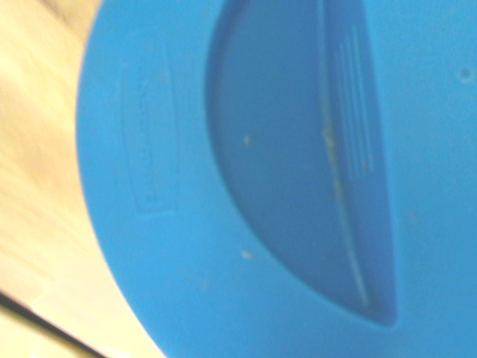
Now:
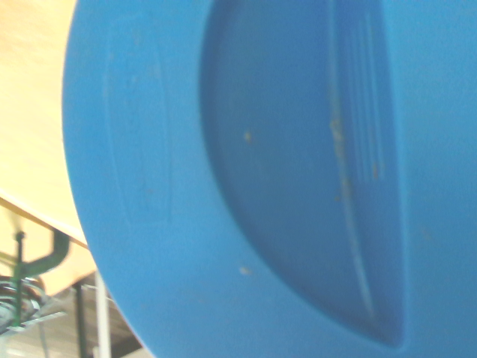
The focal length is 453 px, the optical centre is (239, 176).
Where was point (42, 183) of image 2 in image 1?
[93, 305]
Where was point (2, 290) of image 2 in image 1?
out of view
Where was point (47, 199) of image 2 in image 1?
[98, 321]
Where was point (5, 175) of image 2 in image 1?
[61, 299]
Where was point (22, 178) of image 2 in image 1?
[76, 301]
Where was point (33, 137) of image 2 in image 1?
[84, 258]
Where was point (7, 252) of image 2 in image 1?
out of view
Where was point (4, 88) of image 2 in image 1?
[58, 214]
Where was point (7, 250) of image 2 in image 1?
out of view
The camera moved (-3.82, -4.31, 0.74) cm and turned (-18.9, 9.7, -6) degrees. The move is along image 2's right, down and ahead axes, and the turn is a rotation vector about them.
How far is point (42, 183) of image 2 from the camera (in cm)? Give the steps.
In image 1: (93, 305)
Lens distortion: small
With the camera's turn undone = (93, 305) rotated by (18.9, -9.7, 6) degrees = (3, 135)
Disparity in y = 135 - 183 = -48 px
Pixels from centre = 135 - 176 = -41 px
Depth = (focal length * move down - pixels from centre * move ahead) / disparity = (453 * (-4.31) - (-41) * 0.74) / (-48) = (-1952.43 - (-30.34)) / (-48) = -1922.09 / (-48) = 40.0 cm
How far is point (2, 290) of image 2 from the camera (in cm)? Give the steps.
In image 1: out of view, so can't triangulate
Depth by eye: about 53.0 cm
